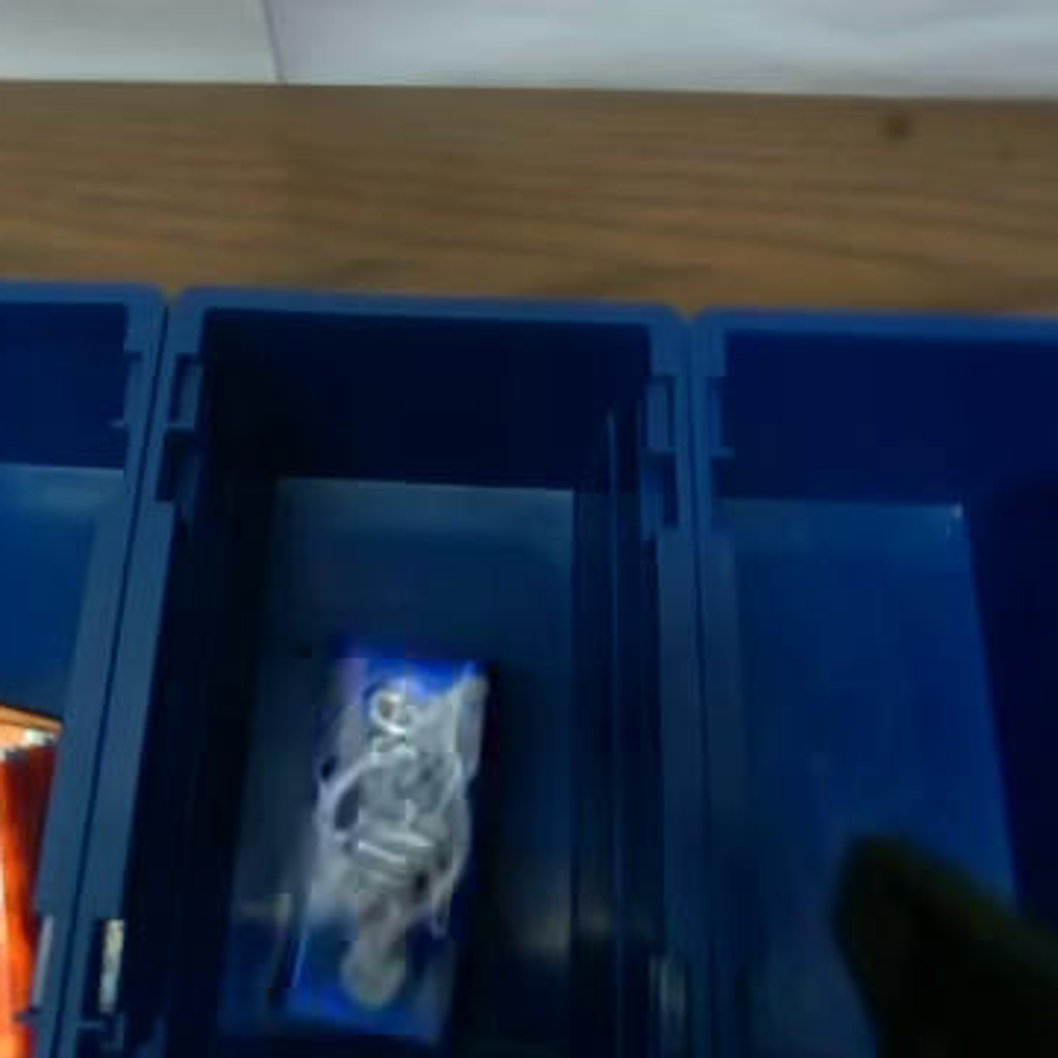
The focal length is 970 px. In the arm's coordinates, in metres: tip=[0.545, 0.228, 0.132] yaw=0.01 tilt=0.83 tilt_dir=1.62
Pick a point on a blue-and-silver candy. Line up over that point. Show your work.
Blue-and-silver candy: at (401, 771)
Going straight down, the gripper lands at: (423, 852)
Offset right in the picture ≈ -0.006 m
Offset up in the picture ≈ 0.016 m
Picture right, in the arm's axes = (cos(yaw), sin(yaw)) = (cos(0.01), sin(0.01)) = (1.000, 0.010)
Picture up, in the arm's axes = (-sin(yaw), cos(yaw)) = (-0.010, 1.000)
Move = offset right × picture right + offset up × picture up = -0.006 × (1.000, 0.010) + 0.016 × (-0.010, 1.000) = (-0.006, 0.016) m
New position = tip + move = (0.545, 0.228) + (-0.006, 0.016) = (0.539, 0.244) m
Length of the move = √((-0.006)² + 0.016²) = 0.017 m
Lined up before the move (within 0.02 m)? 0.017 < 0.02, so yes
